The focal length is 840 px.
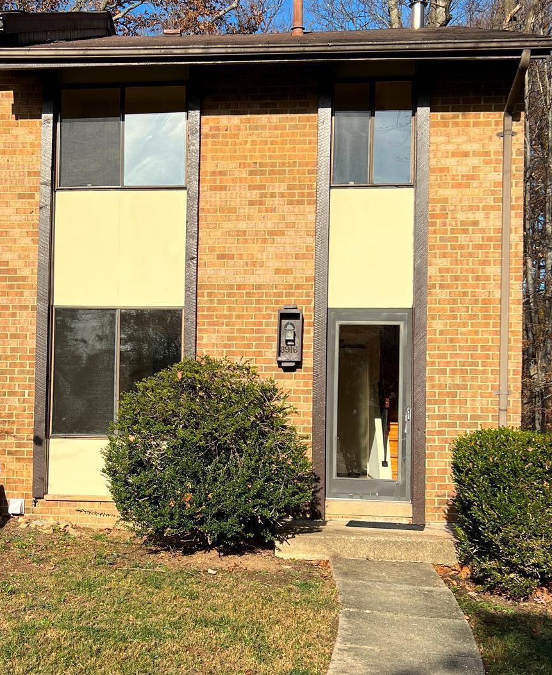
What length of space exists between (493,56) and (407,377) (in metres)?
3.49

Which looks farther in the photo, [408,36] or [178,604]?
[408,36]

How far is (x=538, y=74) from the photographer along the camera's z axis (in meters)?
17.6

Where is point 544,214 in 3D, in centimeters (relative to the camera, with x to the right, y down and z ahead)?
(540, -247, 1693)

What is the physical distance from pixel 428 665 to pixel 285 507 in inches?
105

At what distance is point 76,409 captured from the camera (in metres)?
9.54

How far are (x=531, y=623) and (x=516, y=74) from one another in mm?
5349

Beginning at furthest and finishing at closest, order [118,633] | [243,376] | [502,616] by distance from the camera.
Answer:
[243,376], [502,616], [118,633]

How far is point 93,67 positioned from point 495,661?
7.14 metres

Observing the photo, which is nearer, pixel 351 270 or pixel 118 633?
pixel 118 633

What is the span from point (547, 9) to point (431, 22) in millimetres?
2500

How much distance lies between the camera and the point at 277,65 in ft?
30.4

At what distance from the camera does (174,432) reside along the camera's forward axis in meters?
8.09

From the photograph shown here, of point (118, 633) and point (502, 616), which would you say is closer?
point (118, 633)

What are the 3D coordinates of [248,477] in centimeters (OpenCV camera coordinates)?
(-26, 131, 792)

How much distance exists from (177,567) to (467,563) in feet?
8.94

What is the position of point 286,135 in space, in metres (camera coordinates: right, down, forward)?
(0.12, -2.27, 9.34)

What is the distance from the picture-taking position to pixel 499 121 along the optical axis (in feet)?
29.9

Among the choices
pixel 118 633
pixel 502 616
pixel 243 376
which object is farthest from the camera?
pixel 243 376

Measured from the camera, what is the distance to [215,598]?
6764 mm

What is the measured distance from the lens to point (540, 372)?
1585cm

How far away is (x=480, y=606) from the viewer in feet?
23.2

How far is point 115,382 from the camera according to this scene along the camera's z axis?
9481mm
